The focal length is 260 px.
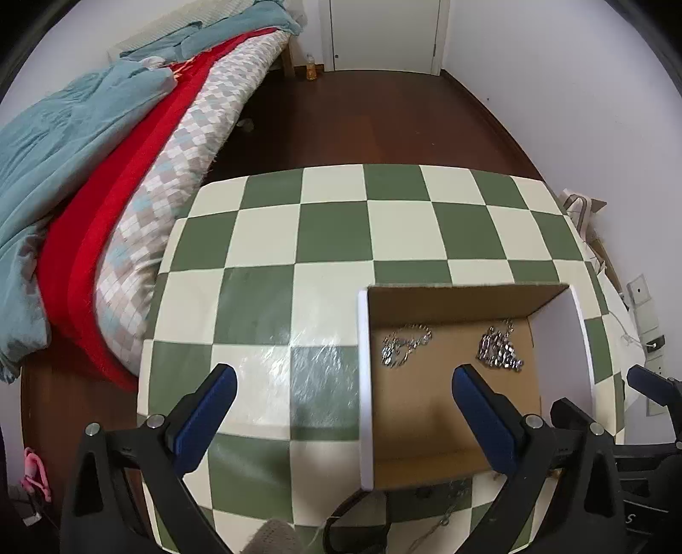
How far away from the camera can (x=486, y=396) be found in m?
0.078

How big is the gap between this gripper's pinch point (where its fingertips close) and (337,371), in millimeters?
77

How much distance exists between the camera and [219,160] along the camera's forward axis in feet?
3.303

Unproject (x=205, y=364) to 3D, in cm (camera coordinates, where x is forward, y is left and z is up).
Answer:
(20.4, 12.3, -6.7)

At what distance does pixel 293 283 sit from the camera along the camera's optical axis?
0.236m

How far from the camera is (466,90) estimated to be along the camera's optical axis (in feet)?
4.043

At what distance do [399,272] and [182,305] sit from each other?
0.217m

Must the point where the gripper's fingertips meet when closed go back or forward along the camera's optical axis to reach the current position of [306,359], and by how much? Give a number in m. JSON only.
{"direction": "forward", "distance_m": 0.075}

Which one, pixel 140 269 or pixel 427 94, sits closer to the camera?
pixel 140 269

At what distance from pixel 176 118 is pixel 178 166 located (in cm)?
17.2

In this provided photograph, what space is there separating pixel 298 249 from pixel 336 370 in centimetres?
12.1

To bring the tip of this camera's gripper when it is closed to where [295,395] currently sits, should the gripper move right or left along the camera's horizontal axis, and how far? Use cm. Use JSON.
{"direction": "left", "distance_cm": 3.8}

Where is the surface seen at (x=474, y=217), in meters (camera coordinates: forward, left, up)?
(0.266, -0.151, 0.082)

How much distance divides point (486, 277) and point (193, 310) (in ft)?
0.958

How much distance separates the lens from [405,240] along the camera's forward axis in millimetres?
252

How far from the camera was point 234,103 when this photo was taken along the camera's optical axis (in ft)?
1.579

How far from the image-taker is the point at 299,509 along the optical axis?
150 millimetres

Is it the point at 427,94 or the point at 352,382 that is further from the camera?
the point at 427,94

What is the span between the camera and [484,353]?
0.647ft

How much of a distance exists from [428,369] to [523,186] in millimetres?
305

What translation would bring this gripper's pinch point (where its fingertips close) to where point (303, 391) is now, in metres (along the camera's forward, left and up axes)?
(0.064, 0.031, -0.047)

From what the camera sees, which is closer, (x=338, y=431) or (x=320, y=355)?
(x=338, y=431)

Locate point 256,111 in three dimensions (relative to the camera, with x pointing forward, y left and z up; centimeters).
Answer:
(121.1, 50.6, 103.5)

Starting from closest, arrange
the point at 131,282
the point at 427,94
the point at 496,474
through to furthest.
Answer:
the point at 496,474 → the point at 131,282 → the point at 427,94

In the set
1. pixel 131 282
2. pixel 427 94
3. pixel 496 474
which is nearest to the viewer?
pixel 496 474

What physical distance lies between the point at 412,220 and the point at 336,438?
8.67 inches

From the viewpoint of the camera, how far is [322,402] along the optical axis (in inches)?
7.51
